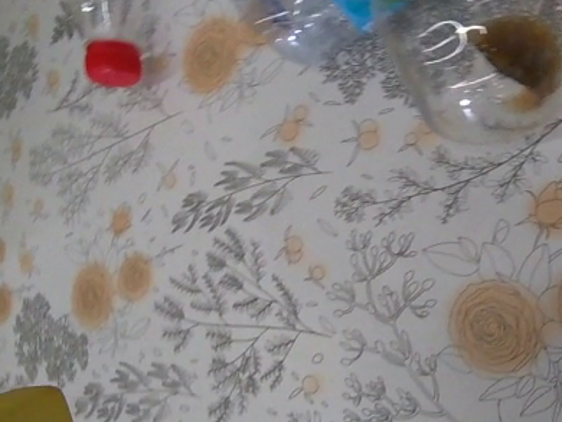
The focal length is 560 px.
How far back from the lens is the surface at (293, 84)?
Roughly 299 mm from the viewpoint.

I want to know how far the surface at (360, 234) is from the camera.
It's roughly 268 mm from the lens.

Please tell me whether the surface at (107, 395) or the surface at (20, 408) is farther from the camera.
The surface at (107, 395) is more distant.

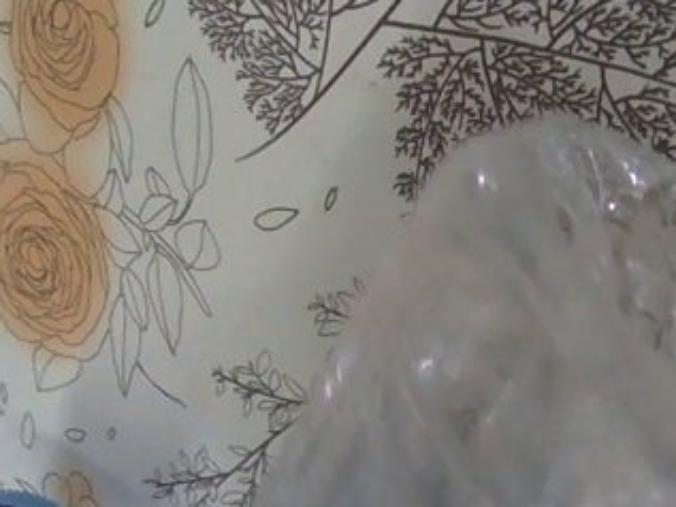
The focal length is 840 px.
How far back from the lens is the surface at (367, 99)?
Roughly 121 mm from the viewpoint.

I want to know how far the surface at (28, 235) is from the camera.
It's roughly 170 mm from the lens.

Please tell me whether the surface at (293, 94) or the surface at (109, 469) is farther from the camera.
The surface at (109, 469) is more distant.

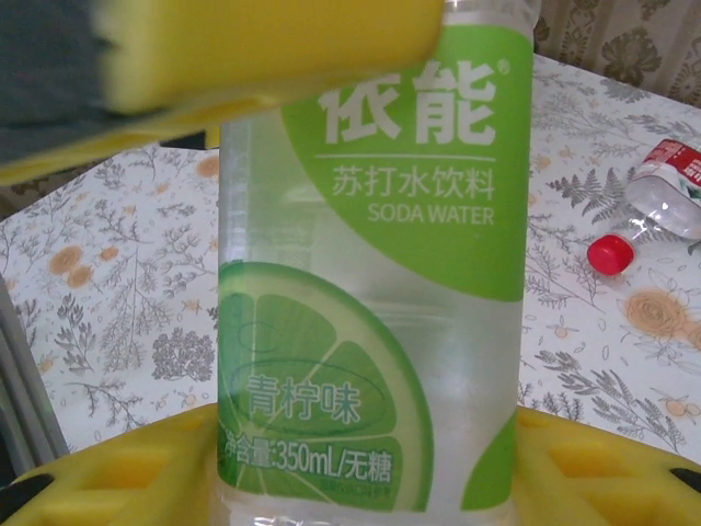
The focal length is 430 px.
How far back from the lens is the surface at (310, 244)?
Roughly 62 mm from the viewpoint.

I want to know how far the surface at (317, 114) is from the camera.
It's roughly 62 mm from the lens.

